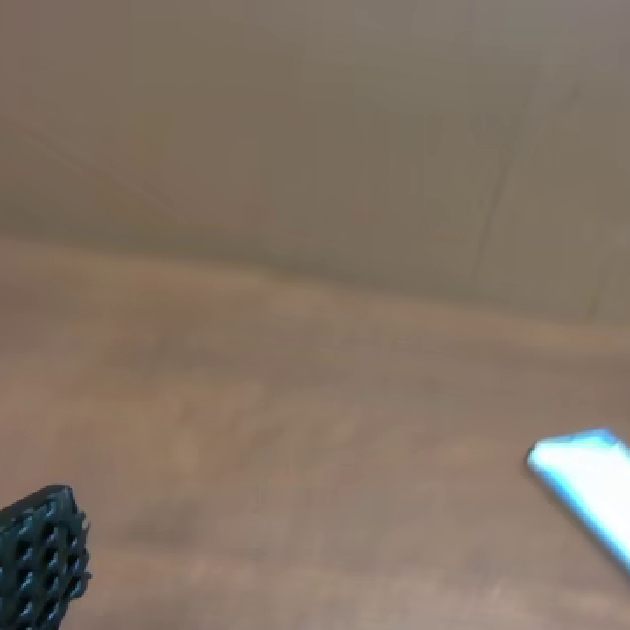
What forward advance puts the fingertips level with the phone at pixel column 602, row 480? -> 224 mm
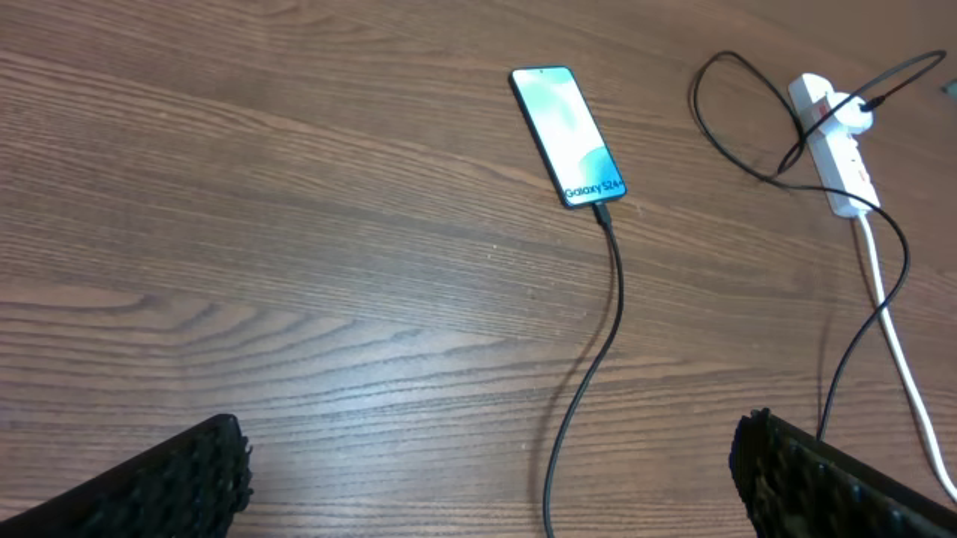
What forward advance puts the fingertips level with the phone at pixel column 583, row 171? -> 397 mm
